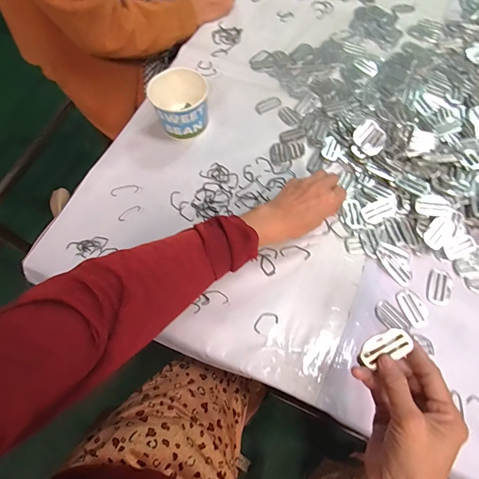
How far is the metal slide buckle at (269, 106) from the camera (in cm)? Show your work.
Edge pixels: (255, 110), (280, 99)
Physical size ≈ 4.8 cm
Apparent size = √((280 − 255)² + (110 − 99)²) = 27 px
Focal length ≈ 340 px
Depth = focal length × physical size ÷ apparent size = 340 × 4.8 ÷ 27 = 60.4 cm
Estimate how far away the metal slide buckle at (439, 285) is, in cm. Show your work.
Edge pixels: (439, 269), (439, 306)
Physical size ≈ 4.8 cm
Apparent size = 306 − 269 = 37 px
Depth = focal length × physical size ÷ apparent size = 340 × 4.8 ÷ 37 = 44.1 cm
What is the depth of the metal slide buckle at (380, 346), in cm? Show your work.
Edge pixels: (357, 360), (412, 338)
Physical size ≈ 5.4 cm
Apparent size = √((412 − 357)² + (360 − 338)²) = 59 px
Depth = focal length × physical size ÷ apparent size = 340 × 5.4 ÷ 59 = 31.1 cm
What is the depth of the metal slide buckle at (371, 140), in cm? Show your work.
Edge pixels: (357, 125), (381, 150)
Physical size ≈ 5.3 cm
Apparent size = √((381 − 357)² + (150 − 125)²) = 35 px
Depth = focal length × physical size ÷ apparent size = 340 × 5.3 ÷ 35 = 51.5 cm
